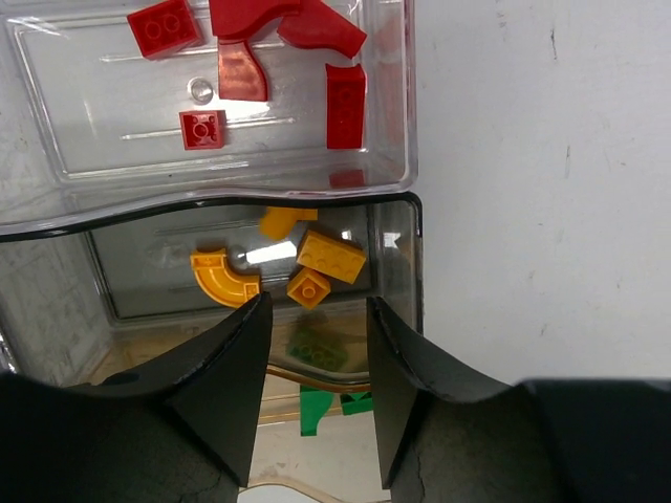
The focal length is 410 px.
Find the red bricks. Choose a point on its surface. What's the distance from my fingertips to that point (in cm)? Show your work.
Where the fingertips would meet: at (317, 303), depth ≈ 14.9 cm
Red bricks: at (346, 105), depth ≈ 17.5 cm
Forward = object depth - fingertip depth = 17.5 - 14.9 = 2.6 cm
Right of the fingertips ≈ 1.1 cm
Down from the fingertips ≈ -8.1 cm
Distance = √(forward² + right² + down²) = √(2.6² + 1.1² + (-8.1)²) = 8.6 cm
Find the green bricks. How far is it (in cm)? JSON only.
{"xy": [312, 407], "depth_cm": 23.2}
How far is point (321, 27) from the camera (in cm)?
16.2
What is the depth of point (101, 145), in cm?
18.7
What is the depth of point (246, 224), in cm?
20.5
